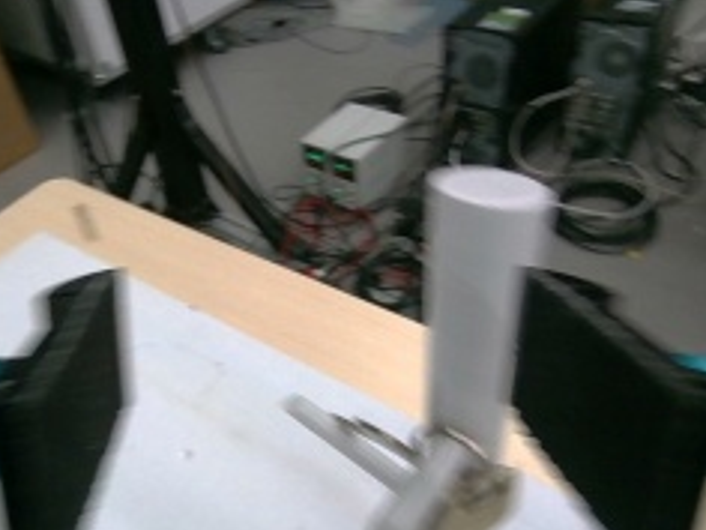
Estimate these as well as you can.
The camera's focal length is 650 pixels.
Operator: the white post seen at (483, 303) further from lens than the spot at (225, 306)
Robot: No
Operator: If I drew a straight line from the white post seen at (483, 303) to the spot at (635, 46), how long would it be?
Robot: Around 1.53 meters
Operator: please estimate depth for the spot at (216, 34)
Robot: Around 2.52 meters
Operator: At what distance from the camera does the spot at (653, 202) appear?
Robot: Around 1.53 meters
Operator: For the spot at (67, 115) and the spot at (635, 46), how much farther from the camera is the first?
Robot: Around 0.72 meters
